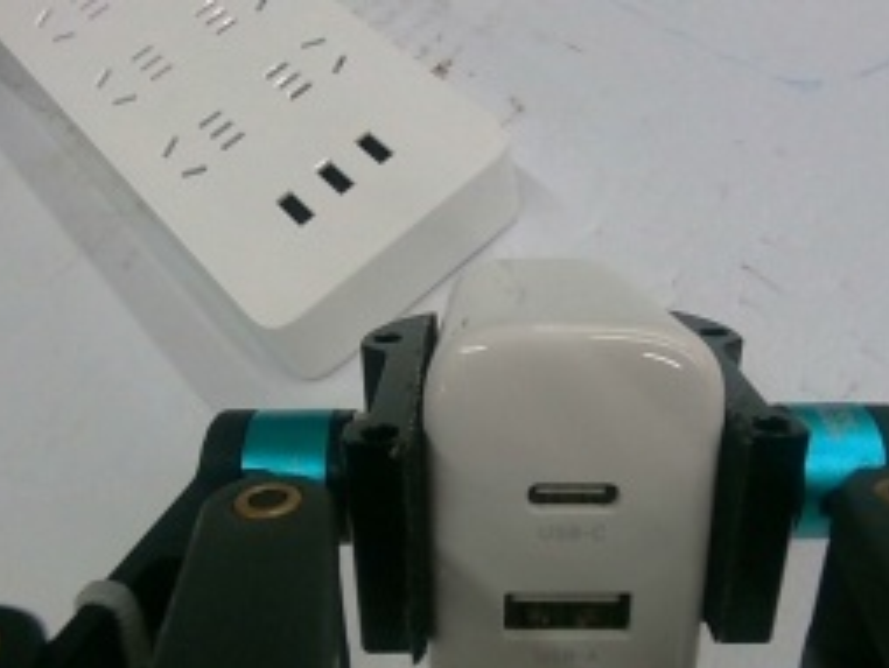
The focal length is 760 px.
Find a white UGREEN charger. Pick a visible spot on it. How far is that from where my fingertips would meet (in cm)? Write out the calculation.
Where the fingertips would meet: pixel (542, 463), depth: about 11.2 cm
White UGREEN charger: pixel (572, 403), depth: about 8.4 cm
Forward = object depth - fingertip depth = 8.4 - 11.2 = -2.8 cm
Right of the fingertips: about 0.1 cm
Down from the fingertips: about -0.8 cm
Total distance = sqrt(forward^2 + right^2 + down^2) = sqrt((-2.8)^2 + 0.1^2 + (-0.8)^2) = 2.9 cm
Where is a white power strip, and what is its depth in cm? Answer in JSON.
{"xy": [320, 169], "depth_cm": 20.9}
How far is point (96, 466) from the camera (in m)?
0.216
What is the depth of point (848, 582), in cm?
7.3
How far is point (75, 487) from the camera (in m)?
0.214
